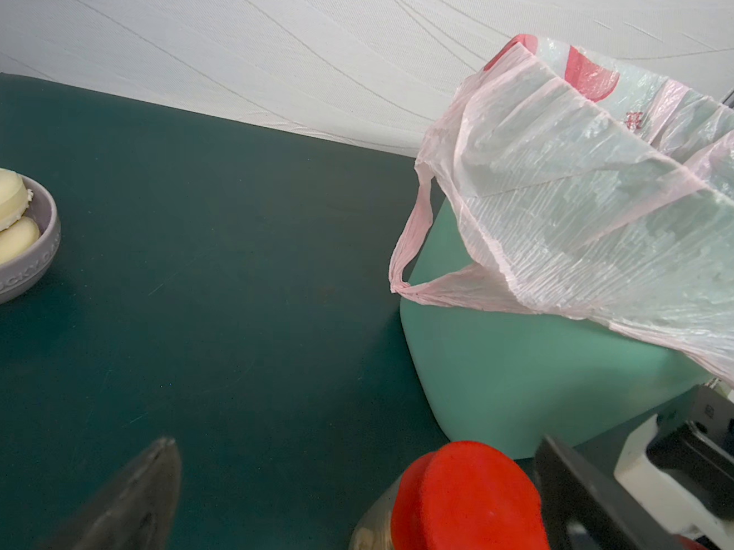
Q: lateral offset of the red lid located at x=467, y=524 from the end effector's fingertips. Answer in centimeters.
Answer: right: 4.7
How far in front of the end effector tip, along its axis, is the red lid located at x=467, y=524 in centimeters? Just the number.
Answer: 3.0
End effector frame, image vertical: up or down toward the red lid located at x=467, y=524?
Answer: down
